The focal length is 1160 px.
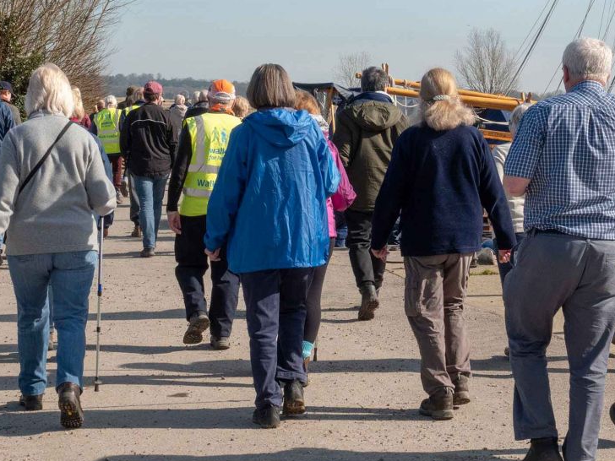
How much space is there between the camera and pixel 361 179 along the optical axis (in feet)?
30.4

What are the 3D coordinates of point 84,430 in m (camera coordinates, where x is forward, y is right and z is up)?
(6.19, -1.19, -1.07)

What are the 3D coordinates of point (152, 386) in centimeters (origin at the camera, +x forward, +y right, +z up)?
(721, -96, -97)

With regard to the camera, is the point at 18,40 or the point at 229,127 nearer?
the point at 229,127

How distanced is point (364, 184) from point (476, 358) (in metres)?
1.88

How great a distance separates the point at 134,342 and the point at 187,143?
1.54m

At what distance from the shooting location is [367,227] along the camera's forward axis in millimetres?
9539

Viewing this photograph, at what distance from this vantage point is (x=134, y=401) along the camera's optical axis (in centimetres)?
682

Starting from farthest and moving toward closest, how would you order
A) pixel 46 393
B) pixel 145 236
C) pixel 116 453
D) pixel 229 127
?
pixel 145 236
pixel 229 127
pixel 46 393
pixel 116 453

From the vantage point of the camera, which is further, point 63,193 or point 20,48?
point 20,48

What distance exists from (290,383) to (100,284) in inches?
52.2

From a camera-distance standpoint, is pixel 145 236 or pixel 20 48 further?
pixel 20 48

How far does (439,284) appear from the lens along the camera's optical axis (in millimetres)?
6332

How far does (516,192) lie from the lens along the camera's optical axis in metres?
5.18

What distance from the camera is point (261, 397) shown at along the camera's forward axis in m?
6.24

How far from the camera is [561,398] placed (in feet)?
22.5

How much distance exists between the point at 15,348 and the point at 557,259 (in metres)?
4.62

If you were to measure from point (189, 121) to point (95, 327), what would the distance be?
6.47 feet

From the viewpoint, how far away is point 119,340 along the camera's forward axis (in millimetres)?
8657

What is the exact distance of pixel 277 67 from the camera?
6.48 metres

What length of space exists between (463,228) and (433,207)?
20 cm

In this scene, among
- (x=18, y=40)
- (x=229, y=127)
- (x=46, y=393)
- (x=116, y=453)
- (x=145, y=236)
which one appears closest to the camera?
(x=116, y=453)

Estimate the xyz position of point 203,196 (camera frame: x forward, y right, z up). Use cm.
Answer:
(835, -75, 25)
